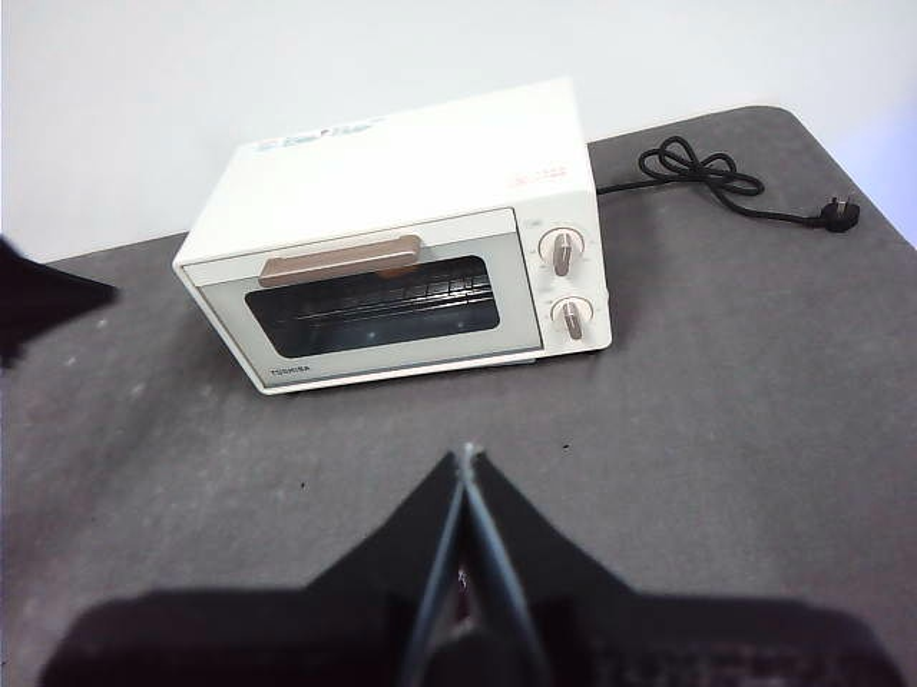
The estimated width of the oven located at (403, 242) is 0.356 m.
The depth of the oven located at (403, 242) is 0.515 m.
